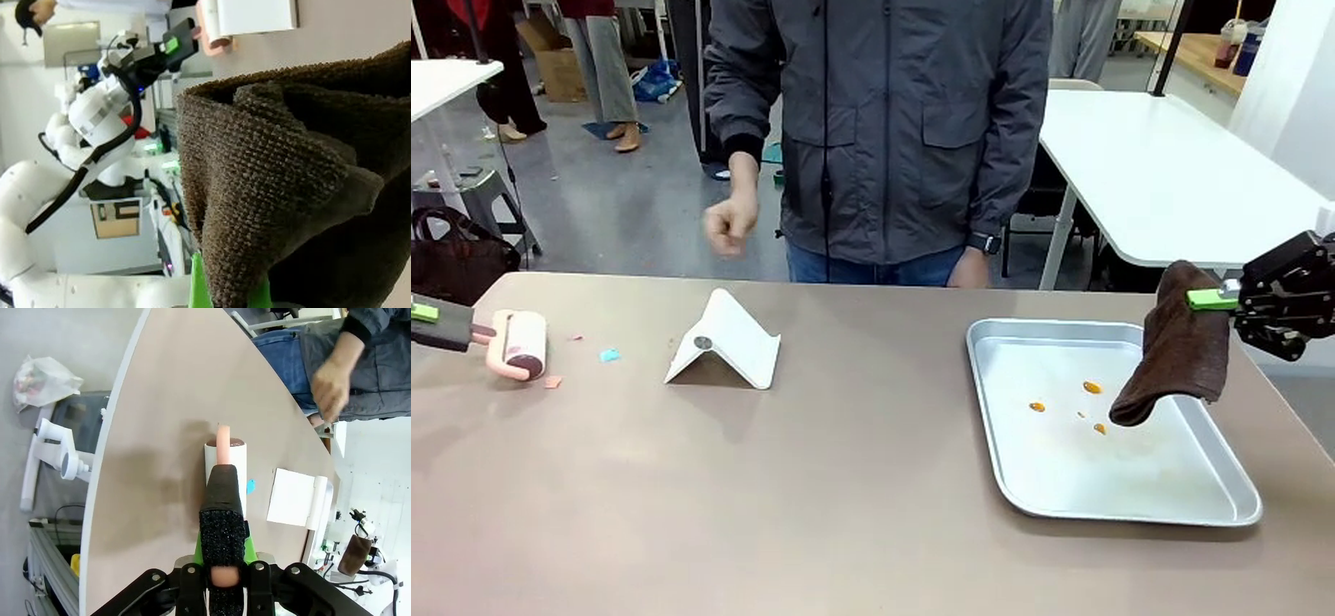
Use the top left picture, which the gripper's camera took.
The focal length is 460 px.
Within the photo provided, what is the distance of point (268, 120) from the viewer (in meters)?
0.107

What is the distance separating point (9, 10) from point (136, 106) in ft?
18.491

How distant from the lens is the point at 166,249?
9.704 ft

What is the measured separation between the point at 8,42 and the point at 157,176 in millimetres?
4473

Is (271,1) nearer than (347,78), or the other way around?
(347,78)

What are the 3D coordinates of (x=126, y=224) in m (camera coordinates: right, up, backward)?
(-0.565, -0.507, -3.277)

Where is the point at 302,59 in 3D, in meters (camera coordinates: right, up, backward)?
(0.132, 0.129, -0.617)

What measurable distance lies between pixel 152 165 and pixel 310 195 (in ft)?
7.710

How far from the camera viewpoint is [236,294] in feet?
0.375

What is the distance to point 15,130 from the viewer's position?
5948mm

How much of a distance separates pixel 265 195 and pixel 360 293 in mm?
65

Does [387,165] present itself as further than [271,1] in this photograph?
No

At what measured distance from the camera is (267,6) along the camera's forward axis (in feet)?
2.050

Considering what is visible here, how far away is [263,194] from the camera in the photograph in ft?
0.357

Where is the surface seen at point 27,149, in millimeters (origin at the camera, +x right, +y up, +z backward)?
(-2421, 50, -6012)

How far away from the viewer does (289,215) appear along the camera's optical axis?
109mm

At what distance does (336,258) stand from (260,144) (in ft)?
0.183

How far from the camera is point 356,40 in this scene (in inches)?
18.85

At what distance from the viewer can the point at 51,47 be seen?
5929 mm

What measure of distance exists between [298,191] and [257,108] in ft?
0.071
